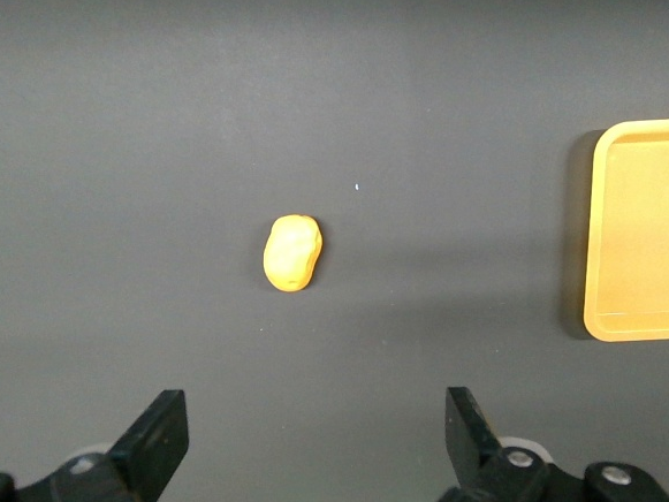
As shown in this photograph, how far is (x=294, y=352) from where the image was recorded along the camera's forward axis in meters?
0.587

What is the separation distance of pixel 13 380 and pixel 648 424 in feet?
2.829

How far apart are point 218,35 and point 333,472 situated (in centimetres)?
58.2

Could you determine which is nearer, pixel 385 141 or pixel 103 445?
pixel 385 141

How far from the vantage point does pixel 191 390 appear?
1.979ft

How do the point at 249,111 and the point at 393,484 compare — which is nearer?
the point at 249,111

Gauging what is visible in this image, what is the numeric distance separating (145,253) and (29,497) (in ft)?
1.616

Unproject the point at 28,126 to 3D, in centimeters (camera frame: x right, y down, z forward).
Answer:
(-36.4, -14.9, 53.5)

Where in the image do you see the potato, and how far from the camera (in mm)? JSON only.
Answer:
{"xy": [293, 253], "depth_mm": 510}

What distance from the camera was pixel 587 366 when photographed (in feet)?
1.889

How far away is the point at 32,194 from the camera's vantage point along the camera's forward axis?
0.552 meters

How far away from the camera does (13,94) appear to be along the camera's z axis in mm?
527

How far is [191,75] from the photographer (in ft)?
1.693

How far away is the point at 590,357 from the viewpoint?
0.573 m

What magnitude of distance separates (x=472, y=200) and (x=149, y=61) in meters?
0.412

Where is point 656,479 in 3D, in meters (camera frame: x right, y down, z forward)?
(0.450, 0.319, 0.608)

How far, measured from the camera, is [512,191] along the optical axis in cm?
53.1

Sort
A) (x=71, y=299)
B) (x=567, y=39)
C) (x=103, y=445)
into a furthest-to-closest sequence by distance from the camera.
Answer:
(x=103, y=445)
(x=71, y=299)
(x=567, y=39)
